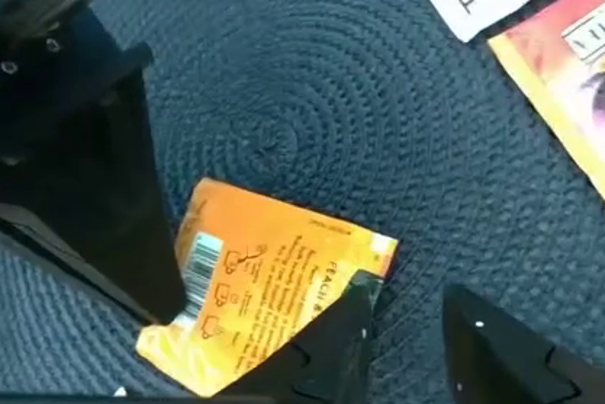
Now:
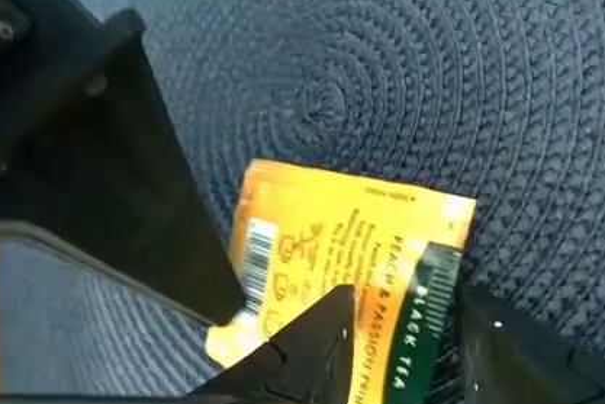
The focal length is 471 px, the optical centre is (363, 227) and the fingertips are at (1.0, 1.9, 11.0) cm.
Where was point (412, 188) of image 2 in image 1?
[349, 224]
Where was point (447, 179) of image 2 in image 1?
[379, 224]
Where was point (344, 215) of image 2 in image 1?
[288, 239]
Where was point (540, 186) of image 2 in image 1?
[449, 240]
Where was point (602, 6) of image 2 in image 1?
[509, 110]
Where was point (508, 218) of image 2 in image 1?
[422, 262]
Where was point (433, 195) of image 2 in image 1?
[364, 232]
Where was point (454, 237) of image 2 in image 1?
[379, 267]
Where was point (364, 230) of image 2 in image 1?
[305, 254]
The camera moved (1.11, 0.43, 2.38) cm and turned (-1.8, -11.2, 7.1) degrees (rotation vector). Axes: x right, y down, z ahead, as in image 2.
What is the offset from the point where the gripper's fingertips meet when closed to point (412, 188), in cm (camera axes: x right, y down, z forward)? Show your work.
Same point in image 1: (349, 224)
Lens distortion: small
Corrected for the turn = (349, 224) rotated by (1.8, 11.2, -7.1) degrees = (440, 205)
Parallax in x = 440 - 412 = 28 px
Pixels from centre = 440 - 363 = 77 px
Depth = (focal length * move right - pixels from centre * move ahead) / parallax = (471 * 1.11 - 77 * 2.38) / 28 = (522.81 - 183.26) / 28 = 339.55 / 28 = 12.1 cm
Right of the camera = (x - centre x) * depth / focal length = (412 - 363) * 12.1 / 471 = 1.3 cm
Down from the camera = (y - centre y) * depth / focal length = (188 - 227) * 12.1 / 471 = -1.0 cm
From the fingertips = (right, down, depth) - fingertips = (1.3, -1.0, 12.1) - (1.0, 1.9, 11.0) = (0.3, -2.9, 1.1) cm
Would the fingertips close on that exact spot? no
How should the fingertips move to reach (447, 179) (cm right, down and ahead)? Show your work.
Same point in image 1: (379, 224)
Lens distortion: small
Corrected for the turn = (379, 224) rotated by (1.8, 11.2, -7.1) degrees = (471, 201)
Parallax in x = 471 - 447 = 24 px
Pixels from centre = 471 - 363 = 108 px
Depth = (focal length * move right - pixels from centre * move ahead) / parallax = (471 * 1.11 - 108 * 2.38) / 24 = (522.81 - 257.04) / 24 = 265.77 / 24 = 11.1 cm
Right of the camera = (x - centre x) * depth / focal length = (447 - 363) * 11.1 / 471 = 2.0 cm
Down from the camera = (y - centre y) * depth / focal length = (179 - 227) * 11.1 / 471 = -1.1 cm
From the fingertips = (right, down, depth) - fingertips = (2.0, -1.1, 11.1) - (1.0, 1.9, 11.0) = (1.0, -3.0, 0.1) cm
Would the fingertips close on that exact spot? no
